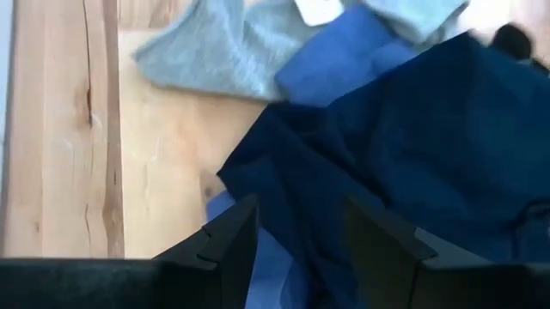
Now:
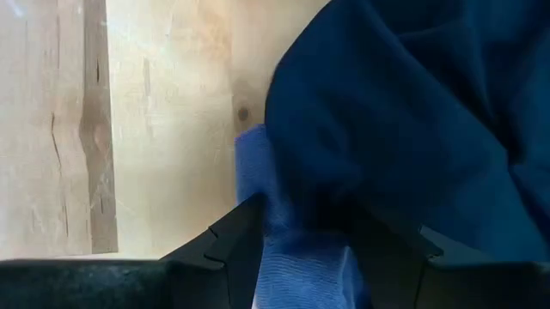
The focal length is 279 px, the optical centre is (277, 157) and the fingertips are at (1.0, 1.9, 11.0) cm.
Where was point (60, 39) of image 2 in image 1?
[93, 159]
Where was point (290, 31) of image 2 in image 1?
[235, 136]
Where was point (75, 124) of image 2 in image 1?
[100, 209]
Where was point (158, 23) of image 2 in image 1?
[152, 143]
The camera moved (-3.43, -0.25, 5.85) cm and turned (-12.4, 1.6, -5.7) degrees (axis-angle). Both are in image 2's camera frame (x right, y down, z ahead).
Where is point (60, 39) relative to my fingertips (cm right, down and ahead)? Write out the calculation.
Same point in image 1: (93, 159)
Lens distortion: small
Corrected for the turn = (93, 159) rotated by (12.4, -1.6, 5.7) degrees = (80, 77)
Shift in y = 77 − 39 = 38 px
Pixels from centre = 77 − 157 = -80 px
Depth = (focal length × move down − pixels from centre × move ahead) / shift = (279 × (-0.25) − (-80) × 5.85) / 38 = (-69.75 − (-468)) / 38 = 398.25 / 38 = 10.5 cm
Right of the camera = (x − centre x) × depth / focal length = (60 − 277) × 10.5 / 279 = -8.2 cm
Down from the camera = (y − centre y) × depth / focal length = (39 − 157) × 10.5 / 279 = -4.4 cm
From the fingertips = (right, down, depth) − fingertips = (-8.2, -4.4, 10.5) − (1.0, 1.9, 11.0) = (-9.2, -6.3, -0.5) cm
Between the fingers? no
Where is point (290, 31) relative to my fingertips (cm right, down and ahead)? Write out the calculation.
Same point in image 1: (235, 136)
Lens distortion: small
Corrected for the turn = (235, 136) rotated by (12.4, -1.6, 5.7) degrees = (231, 68)
Shift in x = 231 − 290 = -59 px
Pixels from centre = 231 − 277 = -46 px
Depth = (focal length × move right − pixels from centre × move ahead) / shift = (279 × (-3.43) − (-46) × 5.85) / (-59) = (-956.97 − (-269.1)) / (-59) = -687.87 / (-59) = 11.7 cm
Right of the camera = (x − centre x) × depth / focal length = (290 − 277) × 11.7 / 279 = 0.5 cm
Down from the camera = (y − centre y) × depth / focal length = (31 − 157) × 11.7 / 279 = -5.3 cm
From the fingertips = (right, down, depth) − fingertips = (0.5, -5.3, 11.7) − (1.0, 1.9, 11.0) = (-0.5, -7.2, 0.7) cm
Between the fingers? no
